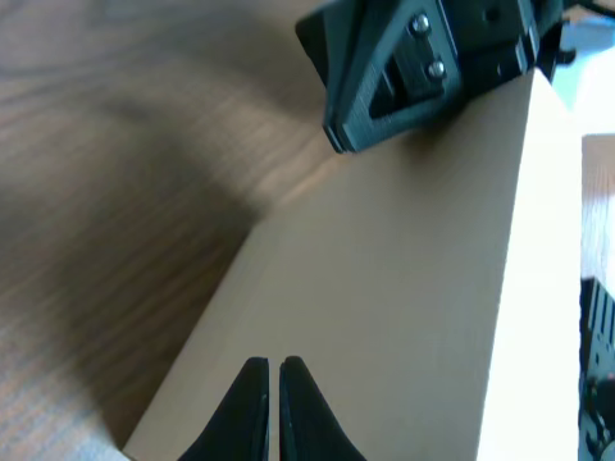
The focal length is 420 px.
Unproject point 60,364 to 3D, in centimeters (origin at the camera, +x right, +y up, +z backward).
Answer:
(-15.2, -8.3, -24.3)

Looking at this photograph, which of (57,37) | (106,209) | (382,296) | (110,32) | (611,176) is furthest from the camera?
(611,176)

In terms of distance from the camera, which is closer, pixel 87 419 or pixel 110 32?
pixel 87 419

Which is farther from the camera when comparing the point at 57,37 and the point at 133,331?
the point at 57,37

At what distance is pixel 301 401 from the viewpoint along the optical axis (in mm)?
71

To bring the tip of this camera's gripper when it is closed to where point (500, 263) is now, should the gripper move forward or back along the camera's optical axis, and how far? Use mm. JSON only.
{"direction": "forward", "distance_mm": 29}

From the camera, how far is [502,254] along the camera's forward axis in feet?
0.41

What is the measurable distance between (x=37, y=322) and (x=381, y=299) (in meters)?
0.22

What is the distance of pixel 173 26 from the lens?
38.1 cm

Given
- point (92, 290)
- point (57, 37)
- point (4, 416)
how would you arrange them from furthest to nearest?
point (57, 37), point (92, 290), point (4, 416)

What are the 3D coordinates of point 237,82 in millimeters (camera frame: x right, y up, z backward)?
(-69, 145, -403)

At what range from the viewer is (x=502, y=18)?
0.623 feet

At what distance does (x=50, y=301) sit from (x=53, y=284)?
11 millimetres

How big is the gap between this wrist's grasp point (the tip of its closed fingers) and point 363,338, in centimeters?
5.6

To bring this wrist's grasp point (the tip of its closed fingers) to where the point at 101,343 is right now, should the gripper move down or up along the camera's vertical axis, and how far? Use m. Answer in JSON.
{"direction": "down", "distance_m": 0.040}

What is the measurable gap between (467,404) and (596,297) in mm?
647

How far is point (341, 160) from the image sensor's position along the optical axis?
448 mm

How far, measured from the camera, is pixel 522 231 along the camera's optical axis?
0.13 metres

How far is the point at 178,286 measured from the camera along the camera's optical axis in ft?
0.99

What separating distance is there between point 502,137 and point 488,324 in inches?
3.19

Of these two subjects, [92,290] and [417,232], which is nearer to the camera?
[417,232]

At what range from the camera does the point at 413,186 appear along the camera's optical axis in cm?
18.7

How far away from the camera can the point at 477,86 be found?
0.649ft

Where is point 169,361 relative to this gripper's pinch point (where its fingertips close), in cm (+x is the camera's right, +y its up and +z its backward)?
(-8.7, -5.7, -18.6)

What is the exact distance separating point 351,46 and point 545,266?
0.364 feet

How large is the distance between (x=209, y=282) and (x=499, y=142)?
0.744 feet

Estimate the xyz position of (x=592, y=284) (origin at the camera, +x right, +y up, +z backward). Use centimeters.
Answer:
(41.5, -8.0, -64.1)
